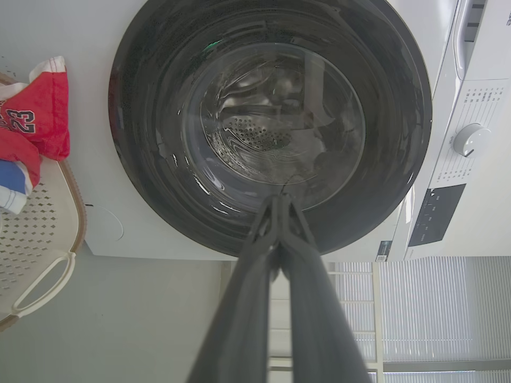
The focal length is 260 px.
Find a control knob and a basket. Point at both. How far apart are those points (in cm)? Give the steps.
Control knob: pixel (470, 139), depth ≈ 43.6 cm
Basket: pixel (32, 240), depth ≈ 42.7 cm
Difference in the image plane ≈ 76.2 cm
Depth difference = 43.6 − 42.7 = 0.9 cm
Distance = √(difference in the image plane² + depth difference²) = √(76.2² + 0.9²) = 76.2 cm
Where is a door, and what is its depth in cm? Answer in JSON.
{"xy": [271, 122], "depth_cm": 46.8}
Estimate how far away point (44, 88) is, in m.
0.34
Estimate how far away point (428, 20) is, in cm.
34.6
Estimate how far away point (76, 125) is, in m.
0.44
